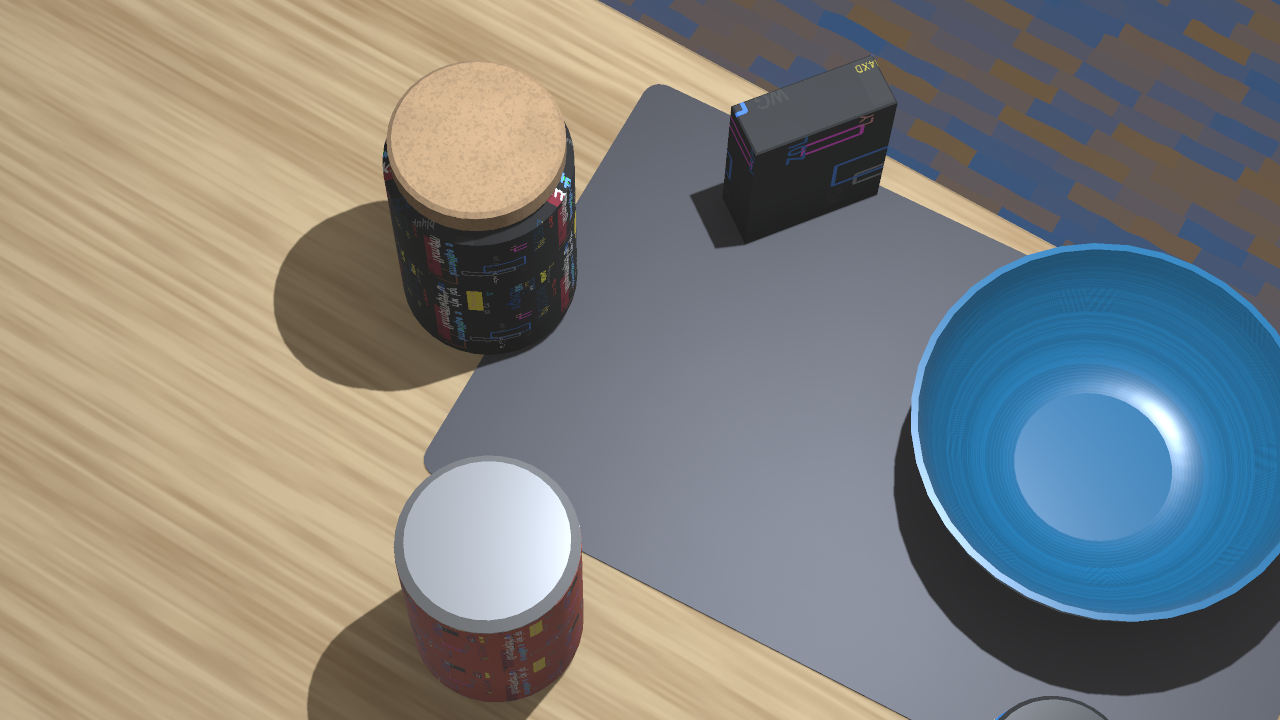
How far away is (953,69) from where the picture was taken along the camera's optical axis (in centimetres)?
215.3

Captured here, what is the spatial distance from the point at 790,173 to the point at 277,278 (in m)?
0.241

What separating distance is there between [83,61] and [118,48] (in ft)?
0.058

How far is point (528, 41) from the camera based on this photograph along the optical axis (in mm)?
1190

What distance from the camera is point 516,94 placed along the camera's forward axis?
1.018m

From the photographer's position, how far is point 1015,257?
1147 mm

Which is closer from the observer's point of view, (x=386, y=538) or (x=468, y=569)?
(x=468, y=569)

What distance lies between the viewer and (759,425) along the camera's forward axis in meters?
1.113

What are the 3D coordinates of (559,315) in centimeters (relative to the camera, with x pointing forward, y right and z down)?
(111.8, -3.6, -2.0)

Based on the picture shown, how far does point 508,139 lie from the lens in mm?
1010

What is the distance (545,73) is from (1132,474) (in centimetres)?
33.4

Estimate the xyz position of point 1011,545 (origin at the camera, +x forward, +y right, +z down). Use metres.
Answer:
(1.079, 0.162, 0.081)

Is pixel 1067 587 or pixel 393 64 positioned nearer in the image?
pixel 1067 587

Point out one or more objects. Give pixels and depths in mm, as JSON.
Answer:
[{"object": "jar", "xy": [482, 206], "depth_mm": 998}, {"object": "can", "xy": [492, 577], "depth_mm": 969}]

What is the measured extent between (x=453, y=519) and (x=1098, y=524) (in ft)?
0.978

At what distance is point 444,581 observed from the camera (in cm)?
96.8

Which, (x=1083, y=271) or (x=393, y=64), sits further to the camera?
(x=393, y=64)

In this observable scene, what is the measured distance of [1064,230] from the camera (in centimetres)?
209.4
